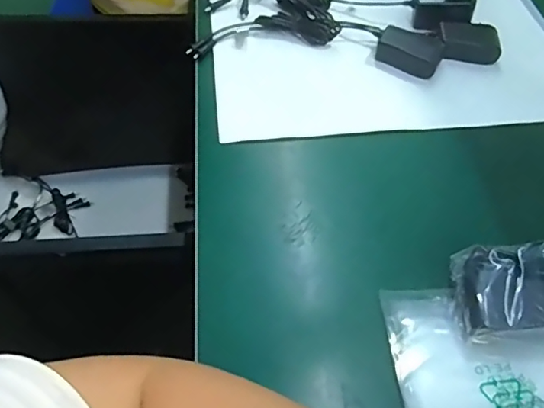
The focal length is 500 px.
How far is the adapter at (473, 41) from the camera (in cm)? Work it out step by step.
Edges: (442, 42), (500, 43)
Physical size ~ 7.0 cm
Size in pixels = sqrt((500 - 442)**2 + (43 - 42)**2) = 58 px
Depth = focal length * physical size / size in pixels = 500 * 7.0 / 58 = 60.3 cm
